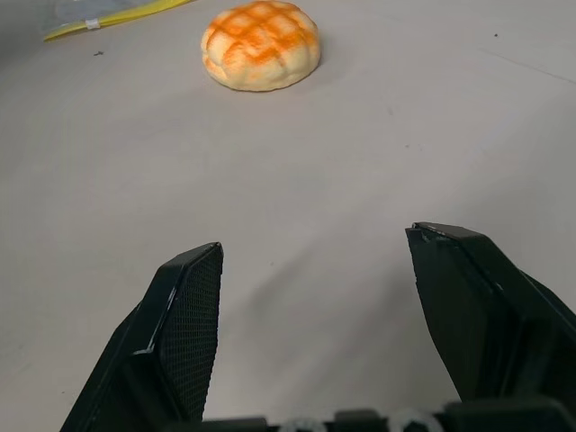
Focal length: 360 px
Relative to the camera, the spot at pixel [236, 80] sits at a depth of 0.241 m.
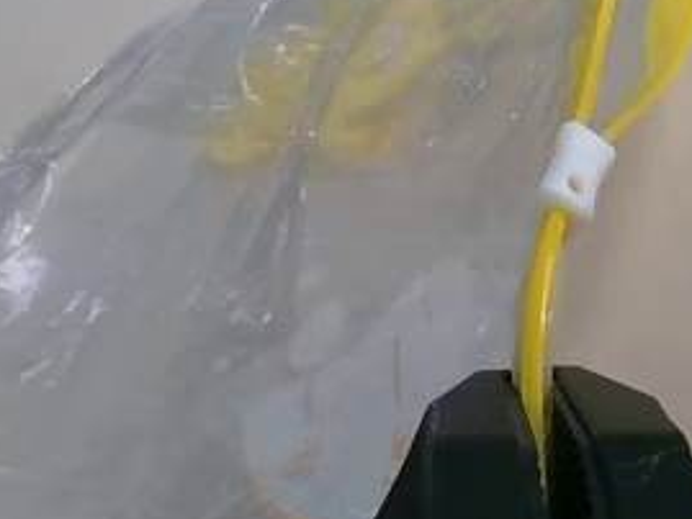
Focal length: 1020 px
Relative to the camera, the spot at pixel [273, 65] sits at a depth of 0.253 m.
